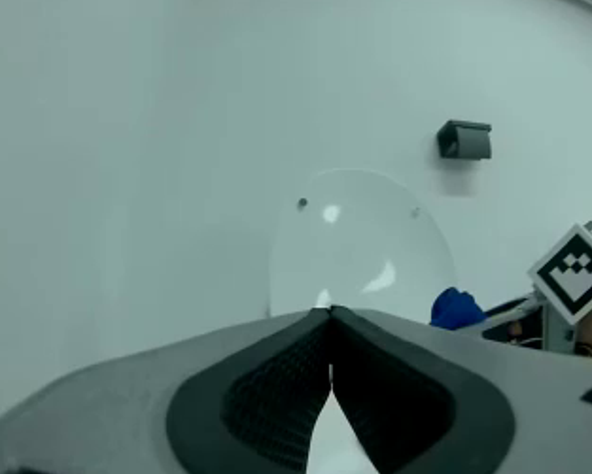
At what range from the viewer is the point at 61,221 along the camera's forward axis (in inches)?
22.53

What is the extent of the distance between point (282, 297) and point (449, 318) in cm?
25.7

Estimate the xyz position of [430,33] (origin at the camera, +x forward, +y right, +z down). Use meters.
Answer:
(0.961, 0.596, -0.878)

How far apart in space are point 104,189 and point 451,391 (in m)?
0.895

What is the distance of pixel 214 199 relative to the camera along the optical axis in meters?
0.879

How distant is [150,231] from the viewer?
868mm

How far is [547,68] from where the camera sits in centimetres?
93.9

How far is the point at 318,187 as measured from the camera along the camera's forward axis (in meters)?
0.559

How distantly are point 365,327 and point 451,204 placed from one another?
0.924 metres

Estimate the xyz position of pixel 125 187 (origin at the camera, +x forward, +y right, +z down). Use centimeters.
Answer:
(83.8, -54.6, -13.7)

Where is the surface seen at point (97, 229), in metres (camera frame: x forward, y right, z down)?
(0.719, -0.548, 0.001)

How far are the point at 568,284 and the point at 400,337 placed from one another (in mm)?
225

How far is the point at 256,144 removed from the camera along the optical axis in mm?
900

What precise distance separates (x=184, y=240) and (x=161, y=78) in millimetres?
629

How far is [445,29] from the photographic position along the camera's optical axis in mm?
965

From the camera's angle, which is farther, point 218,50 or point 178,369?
point 218,50

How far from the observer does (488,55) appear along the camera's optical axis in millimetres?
946

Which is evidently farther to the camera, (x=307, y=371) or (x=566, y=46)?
(x=566, y=46)

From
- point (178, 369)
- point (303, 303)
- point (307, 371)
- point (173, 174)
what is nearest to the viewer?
point (178, 369)

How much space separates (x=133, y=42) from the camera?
68.0cm

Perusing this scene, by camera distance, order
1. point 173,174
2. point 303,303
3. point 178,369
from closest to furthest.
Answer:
1. point 178,369
2. point 303,303
3. point 173,174

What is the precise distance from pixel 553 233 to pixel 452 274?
2.354 ft

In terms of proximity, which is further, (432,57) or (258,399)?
(432,57)
